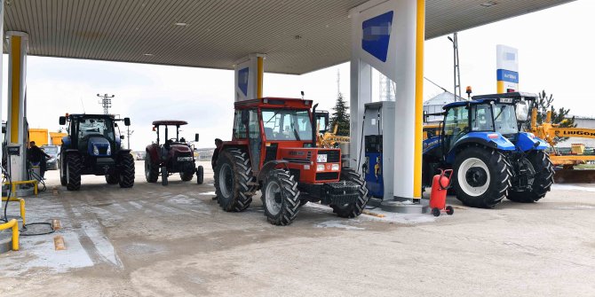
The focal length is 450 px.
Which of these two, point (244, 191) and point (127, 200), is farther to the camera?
point (127, 200)

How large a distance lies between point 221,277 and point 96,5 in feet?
30.3

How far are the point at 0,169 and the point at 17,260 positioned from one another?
1.44 meters

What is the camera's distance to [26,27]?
13.0 metres

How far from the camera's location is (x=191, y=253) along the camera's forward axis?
5.94 meters

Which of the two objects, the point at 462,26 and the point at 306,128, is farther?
the point at 462,26

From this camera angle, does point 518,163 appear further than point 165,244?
Yes

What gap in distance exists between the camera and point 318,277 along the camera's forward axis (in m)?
4.83

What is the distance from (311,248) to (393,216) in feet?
10.6

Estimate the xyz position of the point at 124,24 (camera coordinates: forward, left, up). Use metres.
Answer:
(13.07, 4.97, 3.58)

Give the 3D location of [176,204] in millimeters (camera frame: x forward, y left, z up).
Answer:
(10680, 2851, -1316)

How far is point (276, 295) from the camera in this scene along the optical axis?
4242 mm

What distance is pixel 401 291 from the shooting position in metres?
4.38

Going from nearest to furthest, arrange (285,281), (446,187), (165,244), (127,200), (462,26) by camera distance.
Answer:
(285,281) → (165,244) → (446,187) → (127,200) → (462,26)

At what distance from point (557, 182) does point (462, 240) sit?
11120 mm

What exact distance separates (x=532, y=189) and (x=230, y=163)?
711 centimetres

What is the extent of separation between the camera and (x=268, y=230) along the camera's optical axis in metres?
7.41

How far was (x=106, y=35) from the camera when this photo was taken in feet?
46.8

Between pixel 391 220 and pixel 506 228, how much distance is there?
1959mm

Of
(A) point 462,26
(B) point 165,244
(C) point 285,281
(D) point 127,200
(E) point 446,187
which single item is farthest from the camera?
(A) point 462,26

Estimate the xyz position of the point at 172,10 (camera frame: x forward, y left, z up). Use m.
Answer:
(11.91, 3.27, 3.63)

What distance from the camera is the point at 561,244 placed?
21.4ft

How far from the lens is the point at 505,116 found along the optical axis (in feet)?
35.7
